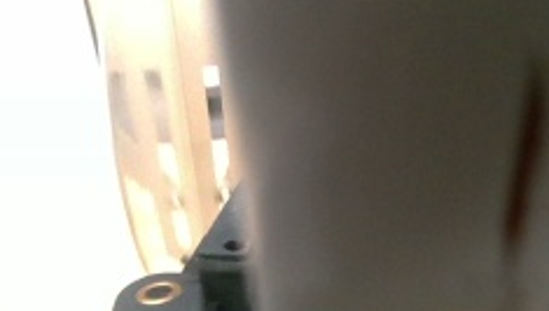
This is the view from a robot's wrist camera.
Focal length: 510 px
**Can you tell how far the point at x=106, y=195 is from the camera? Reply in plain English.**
In this image, the depth of the point at x=106, y=195 is roughly 14.7in.

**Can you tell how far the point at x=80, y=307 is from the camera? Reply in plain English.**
In this image, the depth of the point at x=80, y=307 is roughly 10.9in.

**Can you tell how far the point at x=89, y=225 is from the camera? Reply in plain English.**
In this image, the depth of the point at x=89, y=225 is roughly 13.4in.

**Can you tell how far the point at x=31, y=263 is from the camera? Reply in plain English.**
In this image, the depth of the point at x=31, y=263 is roughly 12.3in.

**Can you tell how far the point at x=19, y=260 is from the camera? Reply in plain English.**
In this image, the depth of the point at x=19, y=260 is roughly 12.3in.

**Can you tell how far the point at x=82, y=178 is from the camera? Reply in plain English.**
In this image, the depth of the point at x=82, y=178 is roughly 15.6in.

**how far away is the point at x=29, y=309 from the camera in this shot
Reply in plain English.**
The point at x=29, y=309 has a depth from the camera of 10.9in.

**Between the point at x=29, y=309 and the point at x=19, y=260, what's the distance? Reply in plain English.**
The Euclidean distance from the point at x=29, y=309 to the point at x=19, y=260 measures 1.9in.

